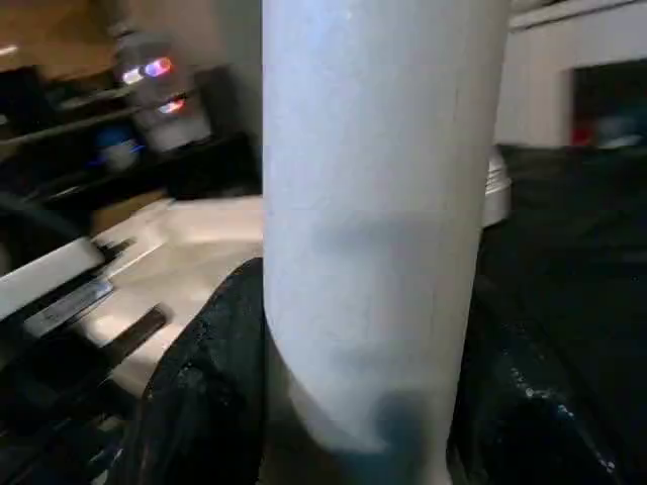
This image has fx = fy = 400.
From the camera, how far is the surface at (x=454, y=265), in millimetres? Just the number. 64
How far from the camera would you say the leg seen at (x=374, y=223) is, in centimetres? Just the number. 5.9
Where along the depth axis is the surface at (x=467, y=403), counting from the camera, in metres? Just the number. 0.072
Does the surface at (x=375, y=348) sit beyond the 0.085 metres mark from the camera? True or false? False.
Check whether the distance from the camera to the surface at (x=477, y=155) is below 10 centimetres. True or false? True.
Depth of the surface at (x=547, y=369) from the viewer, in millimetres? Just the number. 62
